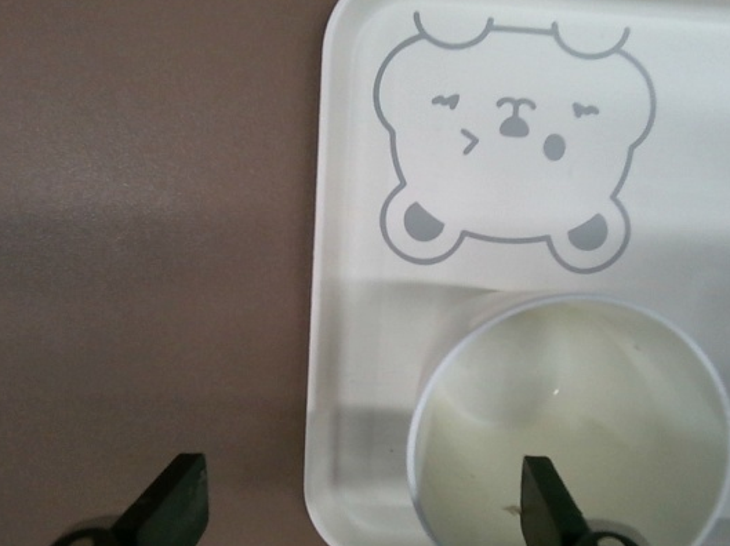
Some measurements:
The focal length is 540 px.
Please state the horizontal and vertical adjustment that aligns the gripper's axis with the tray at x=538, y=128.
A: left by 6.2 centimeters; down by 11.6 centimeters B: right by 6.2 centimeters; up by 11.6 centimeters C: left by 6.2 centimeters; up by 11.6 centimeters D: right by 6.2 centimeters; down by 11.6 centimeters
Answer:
B: right by 6.2 centimeters; up by 11.6 centimeters
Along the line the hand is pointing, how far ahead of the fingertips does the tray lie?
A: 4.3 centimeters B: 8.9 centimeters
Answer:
A: 4.3 centimeters
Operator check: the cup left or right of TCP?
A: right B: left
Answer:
A: right
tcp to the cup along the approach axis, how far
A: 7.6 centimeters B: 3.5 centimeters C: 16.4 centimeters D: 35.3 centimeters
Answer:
B: 3.5 centimeters
